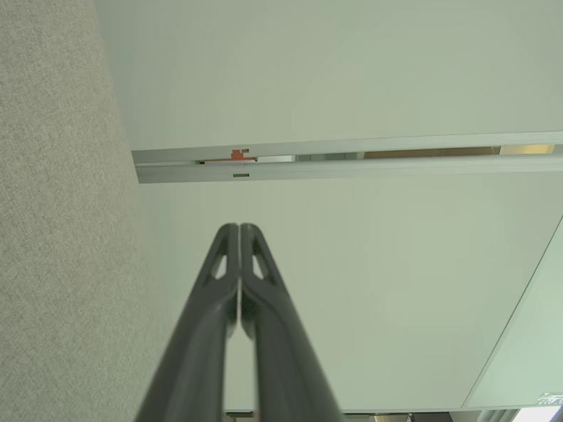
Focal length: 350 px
Depth to the surface at [294, 32], please.
A. 32 cm
B. 63 cm
-> B. 63 cm
Tell me how far into the scene the surface at [173, 7] sits, measured from the camera.
A. 116 cm
B. 229 cm
C. 30 cm
D. 59 cm
-> D. 59 cm
hey which is further back, the surface at [544, 181] or the surface at [535, 286]
A. the surface at [544, 181]
B. the surface at [535, 286]
-> B. the surface at [535, 286]
